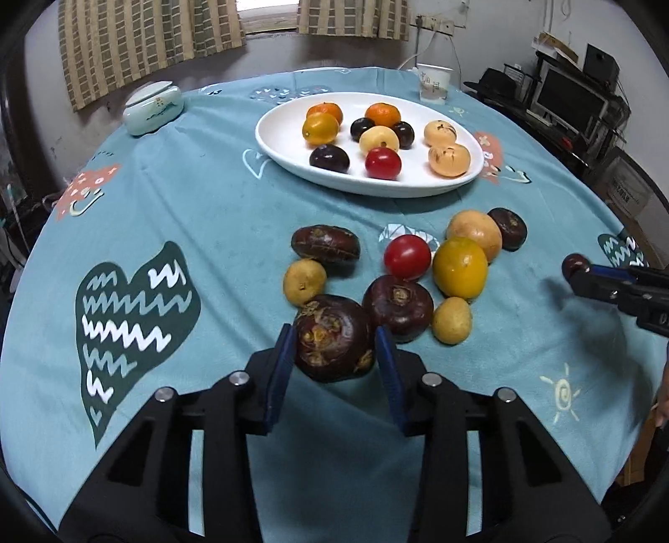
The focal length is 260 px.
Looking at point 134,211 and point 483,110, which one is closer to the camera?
point 134,211

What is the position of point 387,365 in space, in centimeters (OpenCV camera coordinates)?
(2.1, 3.9, 9.4)

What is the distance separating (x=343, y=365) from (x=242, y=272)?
0.10 m

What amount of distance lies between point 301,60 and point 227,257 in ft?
3.65

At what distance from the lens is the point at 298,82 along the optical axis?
45.4 centimetres

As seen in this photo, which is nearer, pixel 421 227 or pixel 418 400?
pixel 418 400

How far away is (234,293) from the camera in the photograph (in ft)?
0.52

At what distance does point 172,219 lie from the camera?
0.20 m

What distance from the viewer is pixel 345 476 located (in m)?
0.10

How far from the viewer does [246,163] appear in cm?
25.0

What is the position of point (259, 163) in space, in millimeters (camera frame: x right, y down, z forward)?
(-79, -106, 247)

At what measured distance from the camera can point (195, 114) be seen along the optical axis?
371 mm

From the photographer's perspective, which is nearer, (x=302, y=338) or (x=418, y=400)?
(x=418, y=400)

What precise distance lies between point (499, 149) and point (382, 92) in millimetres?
274

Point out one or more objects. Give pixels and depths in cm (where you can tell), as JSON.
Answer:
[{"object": "monitor", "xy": [569, 98]}, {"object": "red tomato", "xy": [407, 257], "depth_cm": 15.5}, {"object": "large dark brown wrinkled fruit", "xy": [333, 349], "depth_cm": 11.9}, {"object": "teal patterned cloth", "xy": [188, 201], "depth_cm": 21.6}, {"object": "yellow-orange fruit", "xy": [460, 267], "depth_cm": 14.2}, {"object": "lidded pale ceramic jar", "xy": [154, 107], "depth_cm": 32.3}]

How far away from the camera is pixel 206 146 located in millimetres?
284

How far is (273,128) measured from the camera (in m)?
0.26

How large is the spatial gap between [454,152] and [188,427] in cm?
28.0
